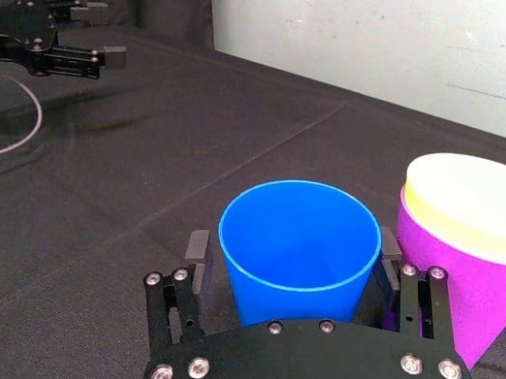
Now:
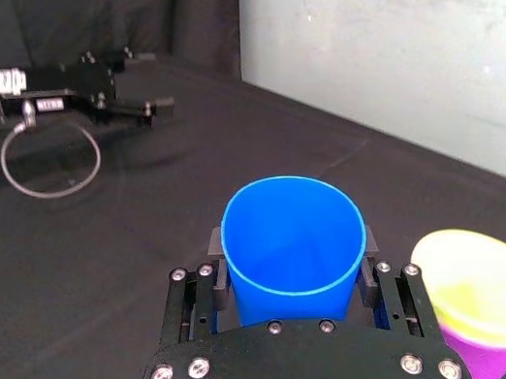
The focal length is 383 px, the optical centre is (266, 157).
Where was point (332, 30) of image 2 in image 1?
[308, 0]
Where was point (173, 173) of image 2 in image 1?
[130, 136]
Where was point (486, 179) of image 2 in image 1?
[473, 136]
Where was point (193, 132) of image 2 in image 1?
[156, 97]
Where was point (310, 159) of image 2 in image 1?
[284, 120]
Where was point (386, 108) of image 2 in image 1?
[366, 80]
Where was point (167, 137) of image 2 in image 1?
[127, 101]
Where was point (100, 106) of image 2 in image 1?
[35, 49]
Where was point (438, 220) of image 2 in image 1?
hidden
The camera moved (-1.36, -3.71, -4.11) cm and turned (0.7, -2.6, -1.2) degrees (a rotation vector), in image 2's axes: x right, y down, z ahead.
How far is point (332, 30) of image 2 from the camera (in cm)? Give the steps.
Match in image 1: (308, 0)
Lens distortion: small
With the camera's turn undone = (308, 0) rotated by (-0.7, 2.6, 1.2) degrees = (329, 6)
Disparity in y = 6 − 30 = -24 px
Pixels from centre = 6 − 157 = -151 px
Depth = (focal length × move down − pixels from centre × move ahead) ÷ disparity = (383 × (-3.71) − (-151) × (-4.11)) ÷ (-24) = (-1420.93 − 620.61) ÷ (-24) = -2041.54 ÷ (-24) = 85.1 cm
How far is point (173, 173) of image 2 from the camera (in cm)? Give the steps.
Match in image 1: (130, 136)
Lens distortion: small
With the camera's turn undone = (130, 136) rotated by (-0.7, 2.6, 1.2) degrees = (150, 138)
Disparity in y = 138 − 173 = -35 px
Pixels from centre = 138 − 157 = -19 px
Depth = (focal length × move down − pixels from centre × move ahead) ÷ disparity = (383 × (-3.71) − (-19) × (-4.11)) ÷ (-35) = (-1420.93 − 78.09) ÷ (-35) = -1499.02 ÷ (-35) = 42.8 cm
